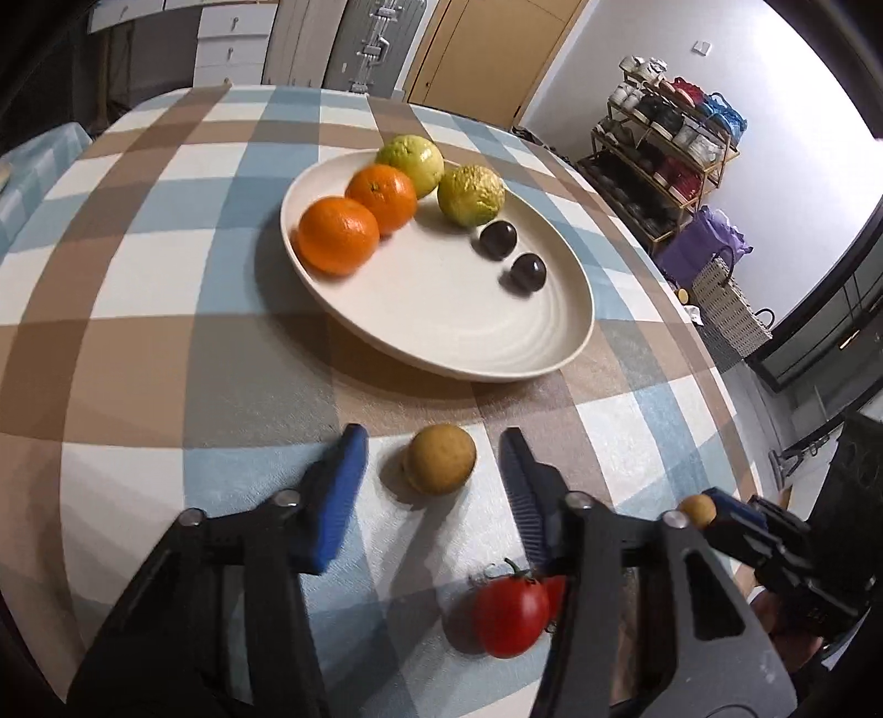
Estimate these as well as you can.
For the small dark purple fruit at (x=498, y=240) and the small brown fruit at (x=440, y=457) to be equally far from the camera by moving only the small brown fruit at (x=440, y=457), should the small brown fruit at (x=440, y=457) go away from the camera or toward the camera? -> Away from the camera.
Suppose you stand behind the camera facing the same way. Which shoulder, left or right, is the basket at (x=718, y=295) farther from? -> Left.
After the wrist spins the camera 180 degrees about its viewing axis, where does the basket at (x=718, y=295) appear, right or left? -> Left.
